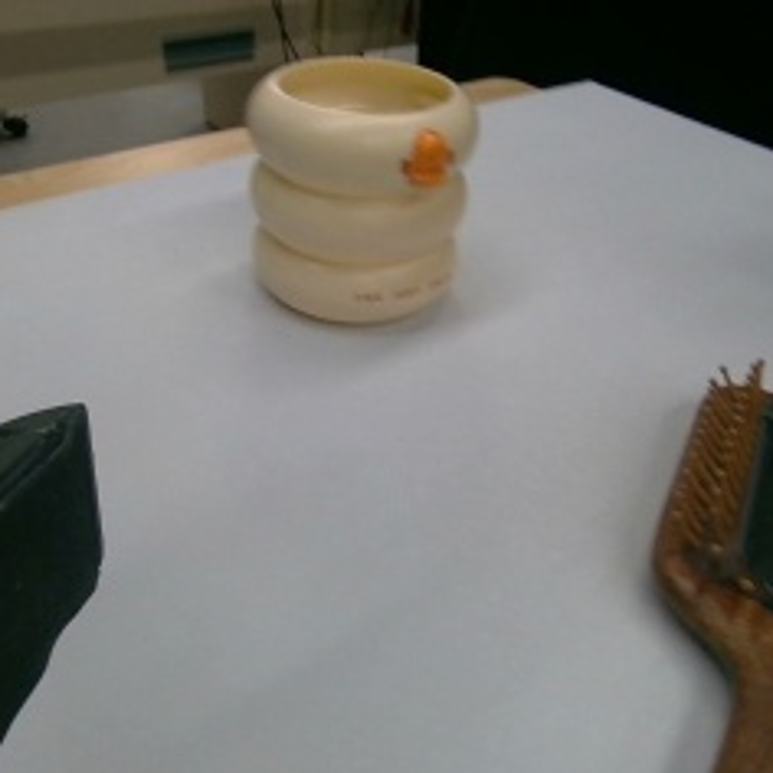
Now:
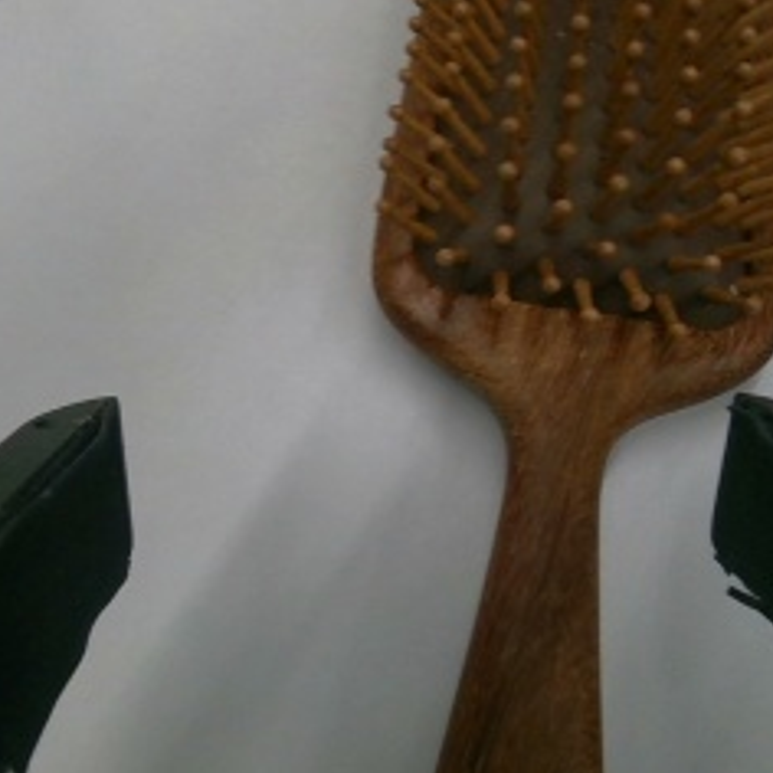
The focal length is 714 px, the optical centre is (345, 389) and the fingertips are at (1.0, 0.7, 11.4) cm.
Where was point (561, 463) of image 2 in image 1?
out of view
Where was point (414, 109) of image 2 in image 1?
[695, 472]
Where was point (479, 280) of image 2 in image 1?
[725, 577]
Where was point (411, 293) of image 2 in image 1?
[678, 573]
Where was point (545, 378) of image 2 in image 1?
[765, 646]
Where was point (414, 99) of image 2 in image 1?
[694, 470]
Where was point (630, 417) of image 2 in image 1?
out of view
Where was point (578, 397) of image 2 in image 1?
out of view
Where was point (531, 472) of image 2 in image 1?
[754, 699]
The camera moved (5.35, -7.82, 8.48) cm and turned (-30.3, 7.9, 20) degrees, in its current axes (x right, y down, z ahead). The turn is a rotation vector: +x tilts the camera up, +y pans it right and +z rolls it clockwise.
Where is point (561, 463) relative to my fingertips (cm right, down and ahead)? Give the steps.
Same point in image 1: out of view, so can't triangulate
Depth by eye ≈ 12.9 cm
Right of the camera = (x - centre x) × depth / focal length = (561 - 345) × 12.9 / 714 = 3.9 cm
Down from the camera = (y - centre y) × depth / focal length = (463 - 389) × 12.9 / 714 = 1.3 cm
From the fingertips = (right, down, depth) - fingertips = (3.9, 1.3, 12.9) - (1.0, 0.7, 11.4) = (2.9, 0.6, 1.5) cm
Between the fingers? maybe
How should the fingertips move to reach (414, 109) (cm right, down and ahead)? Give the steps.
Same point in image 1: (695, 472)
Lens distortion: small
Corrected for the turn = (695, 472) rotated by (30.3, -7.9, -20) degrees = (553, -33)
Disparity in y = -33 - 109 = -142 px
Pixels from centre = -33 - 389 = -422 px
Depth = (focal length × move down - pixels from centre × move ahead) / disparity = (714 × (-7.82) - (-422) × 8.48) / (-142) = (-5583.48 - (-3578.56)) / (-142) = -2004.92 / (-142) = 14.1 cm
Right of the camera = (x - centre x) × depth / focal length = (414 - 345) × 14.1 / 714 = 1.4 cm
Down from the camera = (y - centre y) × depth / focal length = (109 - 389) × 14.1 / 714 = -5.5 cm
From the fingertips = (right, down, depth) - fingertips = (1.4, -5.5, 14.1) - (1.0, 0.7, 11.4) = (0.4, -6.2, 2.7) cm
Between the fingers? no
